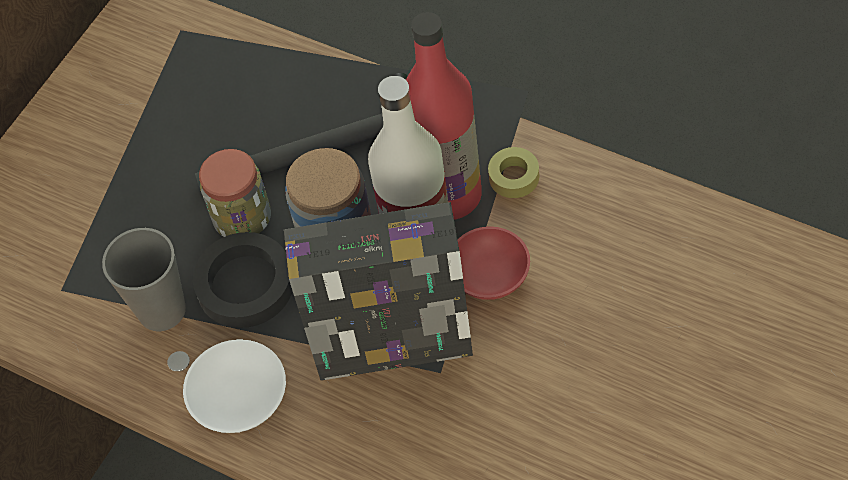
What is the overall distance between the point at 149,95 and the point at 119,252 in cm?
29.8

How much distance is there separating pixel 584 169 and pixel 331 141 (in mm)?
295

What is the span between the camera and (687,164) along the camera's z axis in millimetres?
2844

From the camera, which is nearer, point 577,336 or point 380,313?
point 380,313

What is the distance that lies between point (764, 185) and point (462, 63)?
0.61m

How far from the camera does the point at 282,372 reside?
66.65 inches

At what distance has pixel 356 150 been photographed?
187.5cm

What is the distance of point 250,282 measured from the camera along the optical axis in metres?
1.79

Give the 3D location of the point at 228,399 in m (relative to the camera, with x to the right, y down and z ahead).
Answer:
(-0.210, 0.171, 1.710)

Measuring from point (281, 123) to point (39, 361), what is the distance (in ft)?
1.31

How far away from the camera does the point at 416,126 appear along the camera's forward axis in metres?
1.59

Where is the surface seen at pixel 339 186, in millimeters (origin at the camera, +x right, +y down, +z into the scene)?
(-89, -57, 1687)

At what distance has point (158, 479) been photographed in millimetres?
2606

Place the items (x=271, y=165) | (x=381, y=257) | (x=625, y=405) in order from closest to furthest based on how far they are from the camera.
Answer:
(x=381, y=257) < (x=625, y=405) < (x=271, y=165)

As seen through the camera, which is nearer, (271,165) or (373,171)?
(373,171)

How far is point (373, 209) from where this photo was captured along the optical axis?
71.98 inches

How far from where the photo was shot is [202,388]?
5.618 feet
